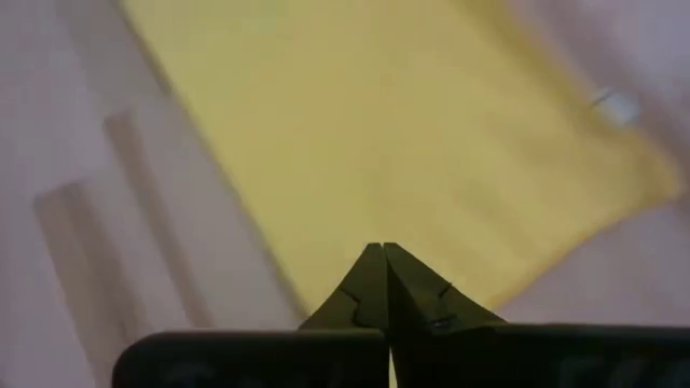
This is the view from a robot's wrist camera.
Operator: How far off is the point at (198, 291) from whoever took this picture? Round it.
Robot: From the lens, the point at (198, 291) is about 16 centimeters away.
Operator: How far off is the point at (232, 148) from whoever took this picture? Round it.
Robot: From the lens, the point at (232, 148) is about 18 centimeters away.
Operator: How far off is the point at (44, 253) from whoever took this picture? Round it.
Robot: From the lens, the point at (44, 253) is about 16 centimeters away.
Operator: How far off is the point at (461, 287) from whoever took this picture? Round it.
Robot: From the lens, the point at (461, 287) is about 17 centimeters away.
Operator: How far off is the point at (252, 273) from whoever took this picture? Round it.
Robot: From the lens, the point at (252, 273) is about 16 centimeters away.
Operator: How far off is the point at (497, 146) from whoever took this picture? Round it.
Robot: From the lens, the point at (497, 146) is about 19 centimeters away.
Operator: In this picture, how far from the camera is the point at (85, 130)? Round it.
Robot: The estimated depth of the point at (85, 130) from the camera is 18 centimeters.
